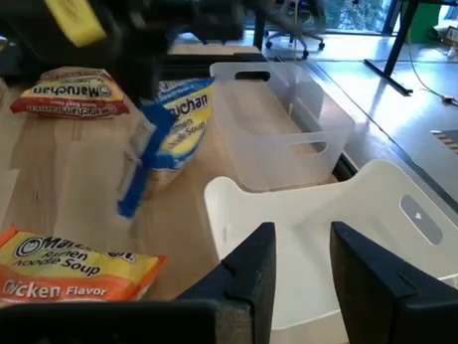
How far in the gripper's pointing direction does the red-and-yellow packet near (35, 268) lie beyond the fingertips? 9.2 centimeters.
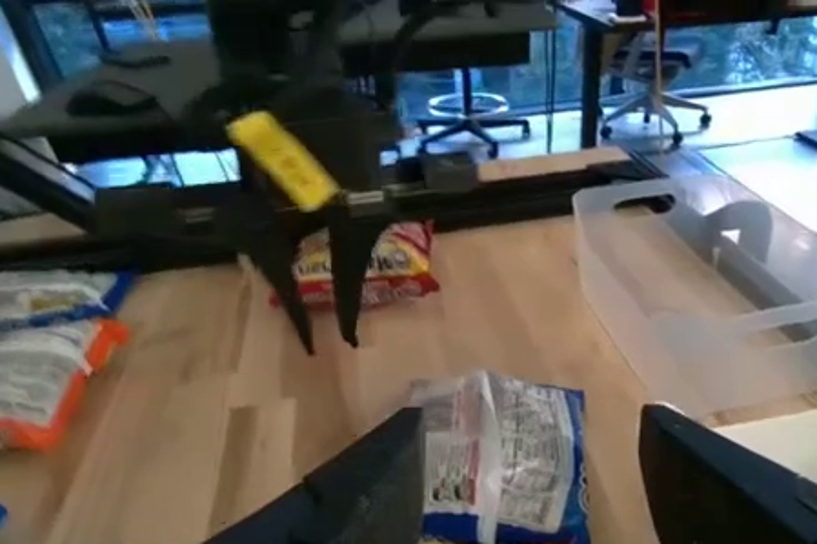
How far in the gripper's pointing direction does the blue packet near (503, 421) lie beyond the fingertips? 17.8 centimeters.
